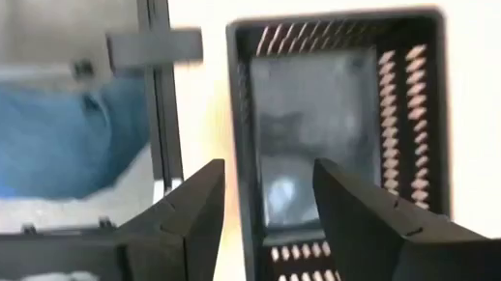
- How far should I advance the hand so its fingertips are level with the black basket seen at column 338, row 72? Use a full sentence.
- For the fingertips to be even with the black basket seen at column 338, row 72, the arm must advance 11.7 cm.
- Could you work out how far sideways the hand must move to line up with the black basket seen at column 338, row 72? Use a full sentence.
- Lining my fingers up with the black basket seen at column 338, row 72 takes a sideways move of 5.8 cm to the right.
